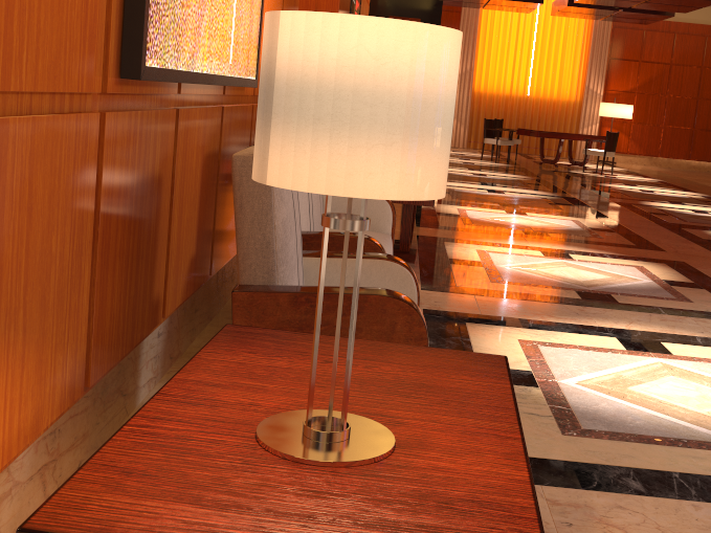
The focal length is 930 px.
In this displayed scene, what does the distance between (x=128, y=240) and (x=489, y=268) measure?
13.8ft

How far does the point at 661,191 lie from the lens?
51.3ft

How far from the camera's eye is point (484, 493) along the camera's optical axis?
1.51m

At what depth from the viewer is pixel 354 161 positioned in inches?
56.3

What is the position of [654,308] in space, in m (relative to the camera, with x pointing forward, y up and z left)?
(5.79, -0.26, -1.88)

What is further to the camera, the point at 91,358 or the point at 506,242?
the point at 506,242

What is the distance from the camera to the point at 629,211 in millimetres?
11726

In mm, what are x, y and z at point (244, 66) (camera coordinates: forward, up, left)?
(4087, 887, 492)

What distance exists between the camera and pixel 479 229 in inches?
340

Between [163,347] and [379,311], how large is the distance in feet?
4.20

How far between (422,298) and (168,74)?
2.93m

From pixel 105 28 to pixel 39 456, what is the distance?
110cm

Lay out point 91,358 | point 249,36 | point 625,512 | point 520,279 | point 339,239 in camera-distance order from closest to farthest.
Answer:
point 91,358
point 625,512
point 339,239
point 249,36
point 520,279

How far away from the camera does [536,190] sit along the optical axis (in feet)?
44.3

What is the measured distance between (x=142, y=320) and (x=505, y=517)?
1871mm

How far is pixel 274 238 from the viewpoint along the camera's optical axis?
270cm

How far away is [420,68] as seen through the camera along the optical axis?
143 centimetres

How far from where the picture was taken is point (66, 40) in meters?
2.10

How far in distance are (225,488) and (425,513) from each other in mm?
308

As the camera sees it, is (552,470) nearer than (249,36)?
Yes

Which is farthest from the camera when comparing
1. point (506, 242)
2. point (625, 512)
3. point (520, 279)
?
point (506, 242)

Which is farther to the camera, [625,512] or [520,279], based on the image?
[520,279]

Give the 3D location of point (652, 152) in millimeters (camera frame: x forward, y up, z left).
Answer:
(23847, 2971, -7750)
